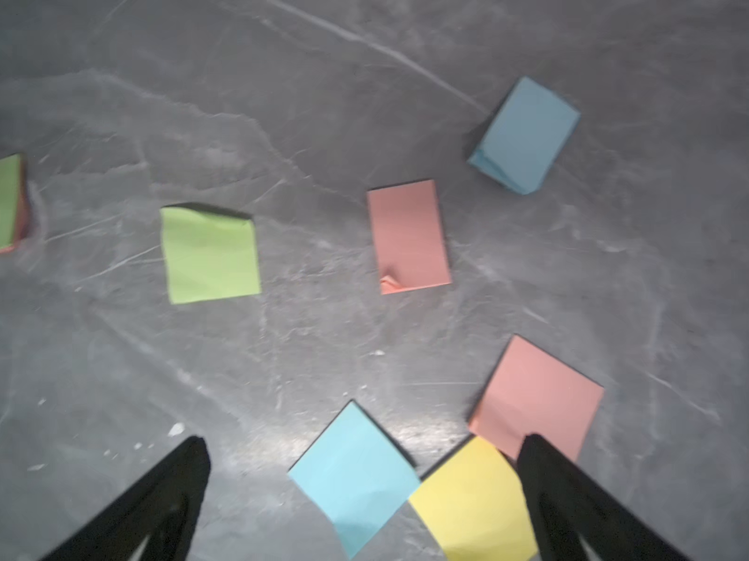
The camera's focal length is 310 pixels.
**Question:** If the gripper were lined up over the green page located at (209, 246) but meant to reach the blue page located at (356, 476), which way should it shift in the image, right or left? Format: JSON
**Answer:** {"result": "right"}

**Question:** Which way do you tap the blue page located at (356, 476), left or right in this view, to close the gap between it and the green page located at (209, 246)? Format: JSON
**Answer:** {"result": "left"}

